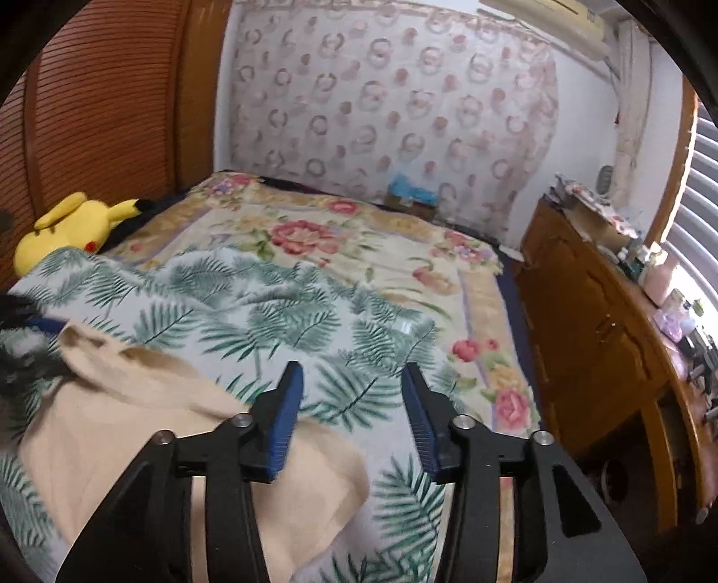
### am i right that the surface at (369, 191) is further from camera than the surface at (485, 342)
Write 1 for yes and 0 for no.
1

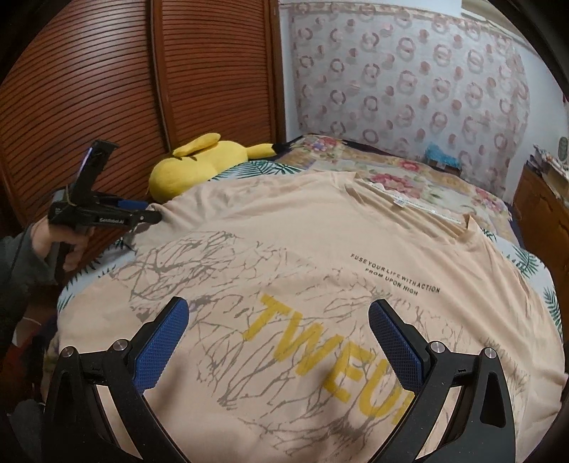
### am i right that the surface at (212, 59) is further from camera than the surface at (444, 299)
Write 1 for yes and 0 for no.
1

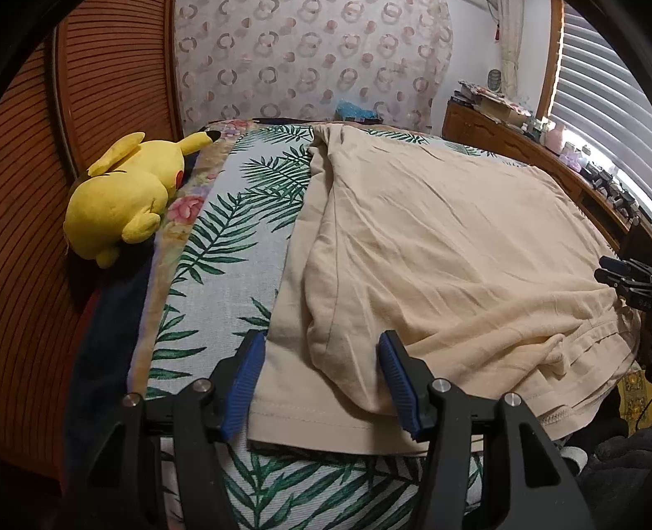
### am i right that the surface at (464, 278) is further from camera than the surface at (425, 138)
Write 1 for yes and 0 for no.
0

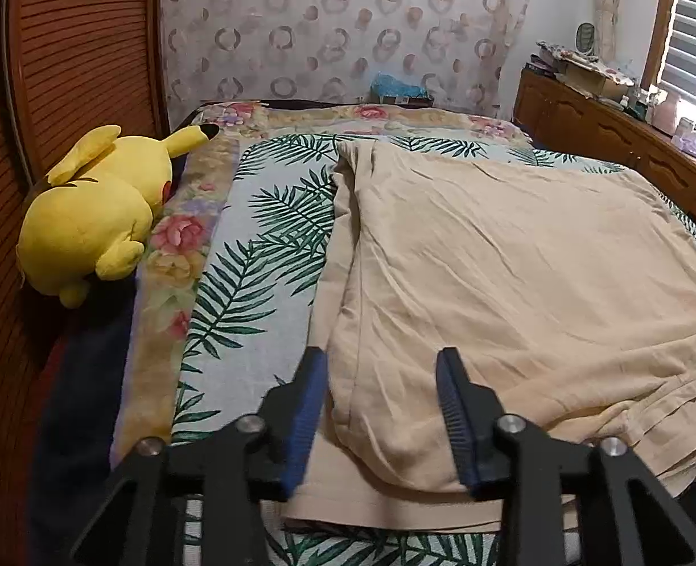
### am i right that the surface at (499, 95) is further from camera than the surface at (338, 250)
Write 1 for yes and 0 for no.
1

